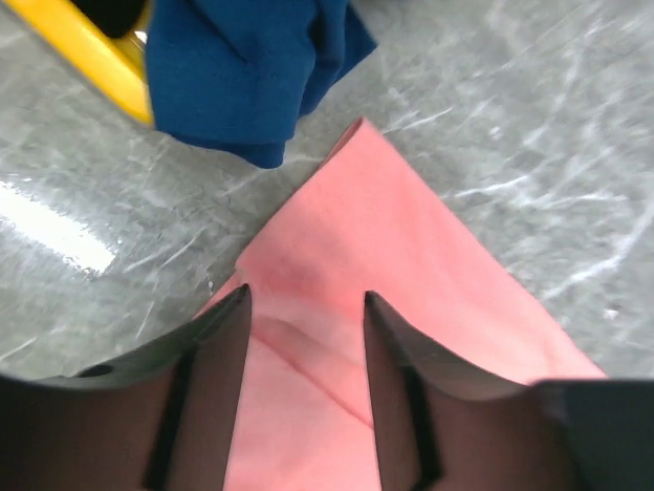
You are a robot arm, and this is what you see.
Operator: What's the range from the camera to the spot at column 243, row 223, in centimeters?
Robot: 20 centimeters, roughly.
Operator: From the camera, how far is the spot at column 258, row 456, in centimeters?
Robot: Roughly 23 centimeters from the viewpoint.
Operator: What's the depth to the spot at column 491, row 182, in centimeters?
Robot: It's 24 centimeters away.
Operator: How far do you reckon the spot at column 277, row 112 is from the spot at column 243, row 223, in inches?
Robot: They're about 3 inches apart.
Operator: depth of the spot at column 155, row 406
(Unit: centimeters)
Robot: 7 centimeters, roughly.
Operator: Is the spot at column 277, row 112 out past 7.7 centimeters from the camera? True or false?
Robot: true
